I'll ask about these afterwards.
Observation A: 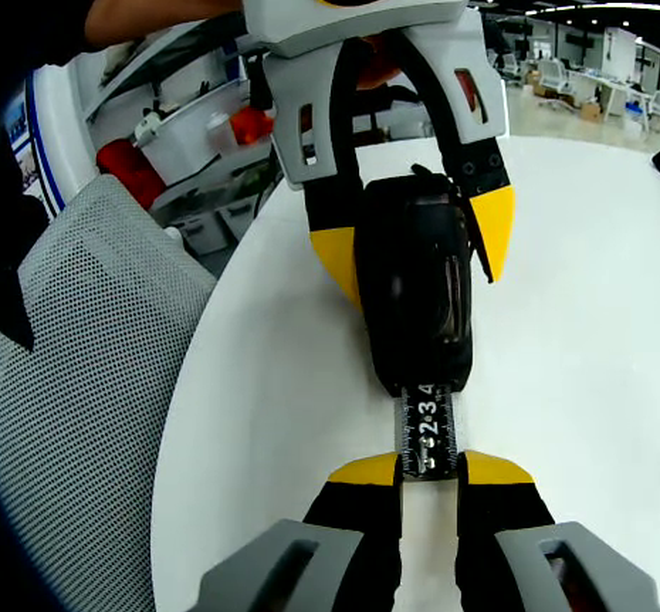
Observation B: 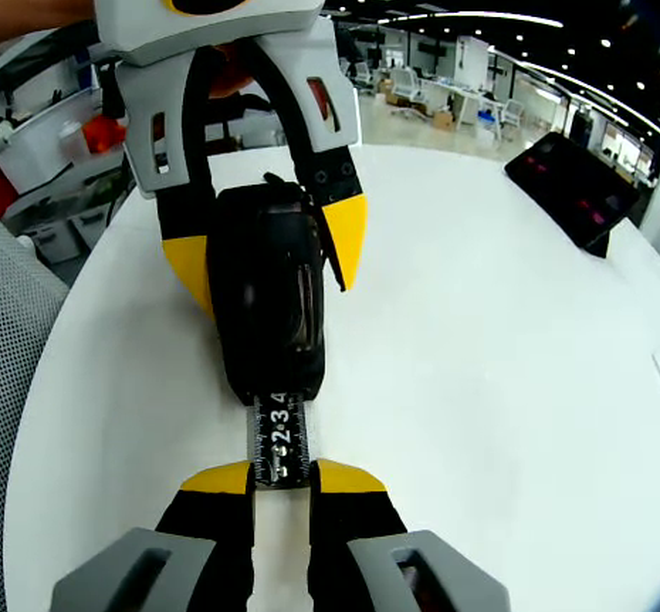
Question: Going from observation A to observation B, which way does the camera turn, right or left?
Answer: Right

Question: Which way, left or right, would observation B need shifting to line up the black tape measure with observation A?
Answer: Right

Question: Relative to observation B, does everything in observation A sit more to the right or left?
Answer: Right

